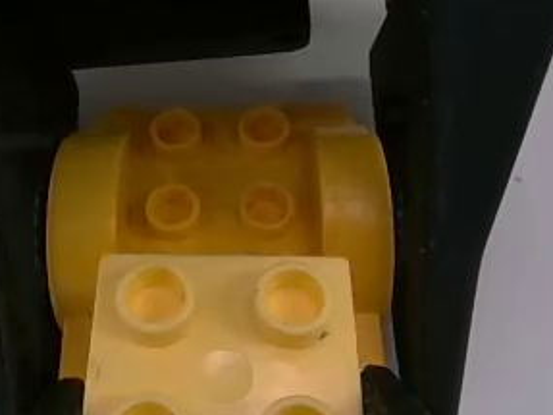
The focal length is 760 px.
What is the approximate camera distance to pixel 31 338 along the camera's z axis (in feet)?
0.375

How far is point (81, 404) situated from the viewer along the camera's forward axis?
0.281ft

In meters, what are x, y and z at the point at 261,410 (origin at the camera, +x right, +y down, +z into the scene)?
(-0.002, 0.023, 0.088)

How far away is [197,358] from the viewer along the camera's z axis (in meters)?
0.091

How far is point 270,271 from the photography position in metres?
0.094

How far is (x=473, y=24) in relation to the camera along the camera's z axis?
0.092 meters

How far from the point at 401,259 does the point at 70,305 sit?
0.166ft

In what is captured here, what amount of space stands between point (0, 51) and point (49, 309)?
4.1 cm

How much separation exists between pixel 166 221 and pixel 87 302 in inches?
0.67

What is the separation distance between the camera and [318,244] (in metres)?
0.114

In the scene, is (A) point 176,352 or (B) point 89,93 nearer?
(A) point 176,352

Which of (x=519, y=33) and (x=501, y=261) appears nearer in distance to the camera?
(x=519, y=33)

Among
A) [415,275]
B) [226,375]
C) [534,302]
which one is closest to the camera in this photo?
[226,375]

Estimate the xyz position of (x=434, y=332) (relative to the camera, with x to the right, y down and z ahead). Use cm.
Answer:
(2.3, 1.8, 11.2)

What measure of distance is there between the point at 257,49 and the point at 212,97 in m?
0.027

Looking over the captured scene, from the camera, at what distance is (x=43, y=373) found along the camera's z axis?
119 millimetres

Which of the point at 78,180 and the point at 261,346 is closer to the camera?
the point at 261,346

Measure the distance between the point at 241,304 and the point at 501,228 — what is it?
79mm

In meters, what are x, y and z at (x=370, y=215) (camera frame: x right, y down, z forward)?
(0.014, 0.001, 0.114)

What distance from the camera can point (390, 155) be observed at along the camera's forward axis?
0.408 feet

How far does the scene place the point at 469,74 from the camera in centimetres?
9.6

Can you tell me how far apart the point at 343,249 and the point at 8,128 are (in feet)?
0.172

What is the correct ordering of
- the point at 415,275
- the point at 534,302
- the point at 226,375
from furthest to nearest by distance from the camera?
the point at 534,302 > the point at 415,275 > the point at 226,375
